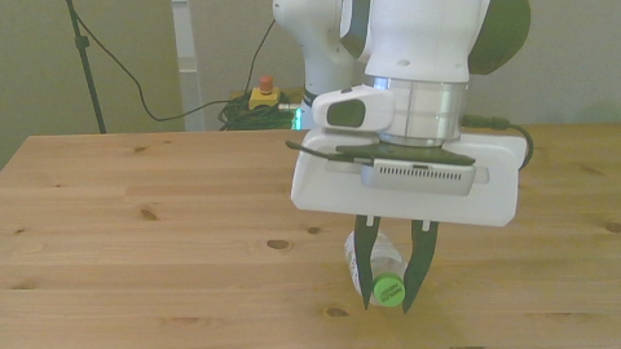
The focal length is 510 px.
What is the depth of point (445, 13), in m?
0.384
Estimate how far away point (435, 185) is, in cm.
44.4
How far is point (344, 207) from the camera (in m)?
0.460
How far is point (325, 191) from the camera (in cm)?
45.8
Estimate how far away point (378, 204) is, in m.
0.455
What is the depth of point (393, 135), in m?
0.416
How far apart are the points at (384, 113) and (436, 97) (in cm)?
4.1
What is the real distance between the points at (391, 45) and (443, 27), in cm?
4.1
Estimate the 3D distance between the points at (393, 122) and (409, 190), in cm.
7.1
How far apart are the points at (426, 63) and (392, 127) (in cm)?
5.6
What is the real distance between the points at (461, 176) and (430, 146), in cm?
4.2
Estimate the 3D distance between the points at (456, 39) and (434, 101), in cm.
5.0
